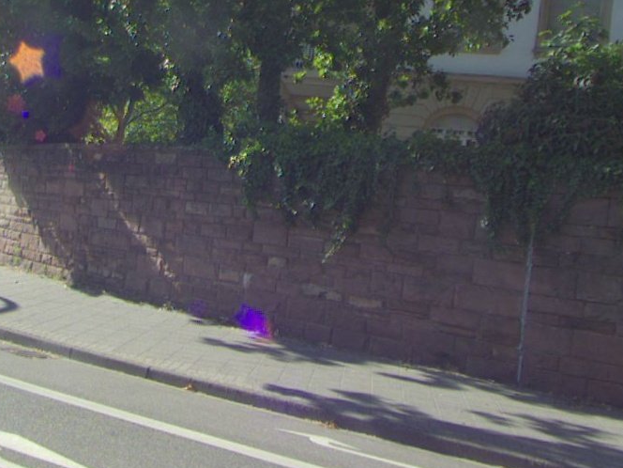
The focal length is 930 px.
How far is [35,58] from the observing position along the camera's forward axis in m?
15.5

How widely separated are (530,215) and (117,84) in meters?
7.13

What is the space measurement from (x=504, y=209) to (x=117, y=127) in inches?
1378

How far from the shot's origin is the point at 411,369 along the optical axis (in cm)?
1111

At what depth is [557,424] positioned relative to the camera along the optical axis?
9250 mm

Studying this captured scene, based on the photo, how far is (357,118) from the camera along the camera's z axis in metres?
18.7

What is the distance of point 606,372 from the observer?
1061 cm

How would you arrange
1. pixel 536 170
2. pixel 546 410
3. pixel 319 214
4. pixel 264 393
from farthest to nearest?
pixel 319 214 → pixel 536 170 → pixel 546 410 → pixel 264 393

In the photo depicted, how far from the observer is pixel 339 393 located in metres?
9.29

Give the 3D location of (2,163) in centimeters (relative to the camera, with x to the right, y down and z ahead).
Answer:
(-637, -139, 1836)

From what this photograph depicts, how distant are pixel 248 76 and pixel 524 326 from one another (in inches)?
184

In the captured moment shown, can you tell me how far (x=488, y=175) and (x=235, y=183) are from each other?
363 cm

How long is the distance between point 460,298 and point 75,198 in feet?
24.0

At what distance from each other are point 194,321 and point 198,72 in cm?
366

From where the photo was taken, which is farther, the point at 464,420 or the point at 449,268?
the point at 449,268

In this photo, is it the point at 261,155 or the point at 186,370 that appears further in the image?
the point at 261,155

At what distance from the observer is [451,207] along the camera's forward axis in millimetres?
11357

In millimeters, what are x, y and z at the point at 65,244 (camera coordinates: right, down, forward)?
(-4356, 192, 15980)

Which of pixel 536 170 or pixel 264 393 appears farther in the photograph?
pixel 536 170

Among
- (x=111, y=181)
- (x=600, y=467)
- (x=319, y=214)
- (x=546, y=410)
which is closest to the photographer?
(x=600, y=467)

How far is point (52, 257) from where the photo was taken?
53.2 feet

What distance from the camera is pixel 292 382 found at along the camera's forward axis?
9.49 meters

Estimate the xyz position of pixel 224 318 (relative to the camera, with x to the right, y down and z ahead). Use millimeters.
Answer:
(-1235, 1131, 13108)
